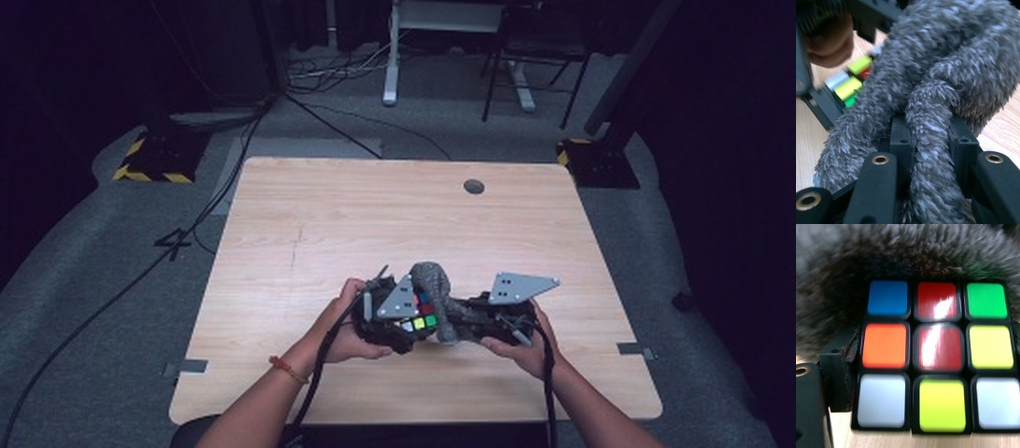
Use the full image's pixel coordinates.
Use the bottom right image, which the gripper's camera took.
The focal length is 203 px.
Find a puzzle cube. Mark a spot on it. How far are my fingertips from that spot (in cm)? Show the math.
Where the fingertips would meet: at (935, 339), depth ≈ 11.2 cm
Puzzle cube: at (937, 354), depth ≈ 8.0 cm
Ahead = object depth - fingertip depth = 8.0 - 11.2 = -3.2 cm
Right of the fingertips ≈ -0.2 cm
Down from the fingertips ≈ 0.5 cm
Total distance = √(ahead² + right² + down²) = √((-3.2)² + (-0.2)² + 0.5²) = 3.2 cm
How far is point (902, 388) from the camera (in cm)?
7.5
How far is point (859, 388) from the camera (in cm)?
7.5
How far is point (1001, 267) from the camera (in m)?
0.09
